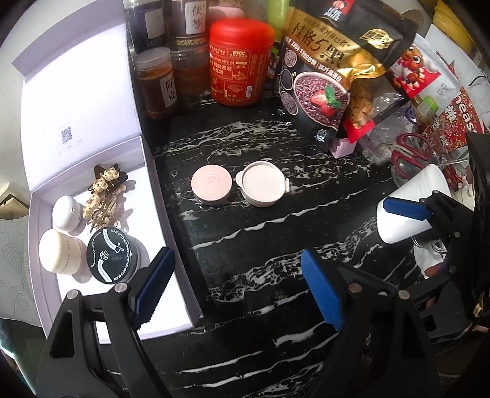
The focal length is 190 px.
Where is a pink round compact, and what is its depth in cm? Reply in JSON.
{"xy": [211, 181], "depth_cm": 22.9}
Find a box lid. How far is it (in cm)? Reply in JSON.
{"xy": [94, 118], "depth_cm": 17.6}
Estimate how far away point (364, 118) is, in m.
0.219
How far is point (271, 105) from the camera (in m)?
0.332
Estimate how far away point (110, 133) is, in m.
0.189
